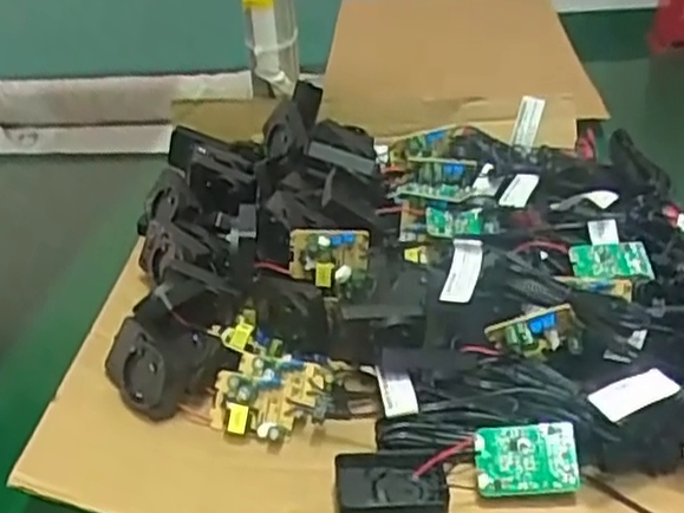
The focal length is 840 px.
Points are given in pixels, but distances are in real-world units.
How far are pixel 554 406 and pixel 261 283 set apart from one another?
21.1 centimetres

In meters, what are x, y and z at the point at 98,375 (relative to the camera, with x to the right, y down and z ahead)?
(-0.152, 0.074, 0.521)

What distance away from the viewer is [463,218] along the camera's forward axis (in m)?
0.597

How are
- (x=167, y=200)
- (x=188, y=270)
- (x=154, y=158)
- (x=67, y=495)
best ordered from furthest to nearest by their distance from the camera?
(x=154, y=158) → (x=167, y=200) → (x=188, y=270) → (x=67, y=495)

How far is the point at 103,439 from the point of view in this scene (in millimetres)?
475

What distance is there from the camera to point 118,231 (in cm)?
98.2

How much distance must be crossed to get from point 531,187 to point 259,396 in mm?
251

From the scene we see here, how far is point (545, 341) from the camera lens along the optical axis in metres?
0.496

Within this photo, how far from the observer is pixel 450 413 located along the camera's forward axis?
1.571 ft

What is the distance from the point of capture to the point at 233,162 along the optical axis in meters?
0.675

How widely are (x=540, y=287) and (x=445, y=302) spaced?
58mm

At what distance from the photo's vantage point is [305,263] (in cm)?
55.3

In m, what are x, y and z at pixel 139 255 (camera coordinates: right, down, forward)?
(-0.149, 0.000, 0.620)

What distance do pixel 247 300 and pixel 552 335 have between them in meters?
0.205

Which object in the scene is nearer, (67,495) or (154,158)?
(67,495)

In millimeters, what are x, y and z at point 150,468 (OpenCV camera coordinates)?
(-106, 118, 465)

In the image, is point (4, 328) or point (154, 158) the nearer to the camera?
point (154, 158)

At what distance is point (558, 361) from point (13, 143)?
0.688m

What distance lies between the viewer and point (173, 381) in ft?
1.653

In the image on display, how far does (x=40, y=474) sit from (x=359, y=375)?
0.199 metres

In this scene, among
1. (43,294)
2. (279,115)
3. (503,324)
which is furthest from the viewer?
(43,294)

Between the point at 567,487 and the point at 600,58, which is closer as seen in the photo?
the point at 567,487

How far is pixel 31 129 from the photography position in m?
0.964
